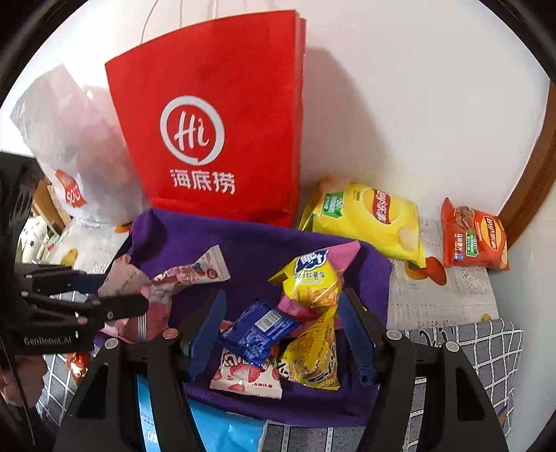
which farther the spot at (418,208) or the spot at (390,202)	The spot at (418,208)
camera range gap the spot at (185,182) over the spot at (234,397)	10.1 cm
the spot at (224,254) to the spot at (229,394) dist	17.1 cm
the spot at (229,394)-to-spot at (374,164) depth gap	14.7 cm
